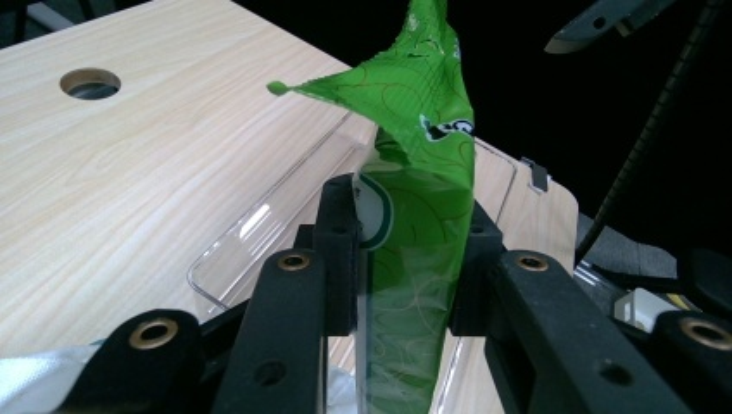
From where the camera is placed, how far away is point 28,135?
12.14 inches

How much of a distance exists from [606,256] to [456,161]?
1551 millimetres

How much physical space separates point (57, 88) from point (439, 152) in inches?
16.53

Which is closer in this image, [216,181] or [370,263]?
[370,263]

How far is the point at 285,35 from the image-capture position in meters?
0.521

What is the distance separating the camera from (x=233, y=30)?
490 millimetres

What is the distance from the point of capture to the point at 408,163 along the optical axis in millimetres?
67

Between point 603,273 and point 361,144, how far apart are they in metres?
1.227

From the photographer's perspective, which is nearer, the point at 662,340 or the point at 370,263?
the point at 662,340

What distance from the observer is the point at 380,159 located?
70mm

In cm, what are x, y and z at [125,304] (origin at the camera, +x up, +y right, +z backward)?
(-6.7, -16.3, -25.3)

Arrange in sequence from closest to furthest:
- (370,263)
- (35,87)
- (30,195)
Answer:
(370,263) < (30,195) < (35,87)

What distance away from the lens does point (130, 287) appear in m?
0.261

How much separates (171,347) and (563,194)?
1.698ft

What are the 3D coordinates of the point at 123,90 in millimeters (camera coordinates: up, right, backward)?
(115, -239, -369)

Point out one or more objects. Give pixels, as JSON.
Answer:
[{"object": "film", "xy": [423, 214]}]

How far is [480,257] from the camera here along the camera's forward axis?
8.1 cm

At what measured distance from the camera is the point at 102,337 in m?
0.238
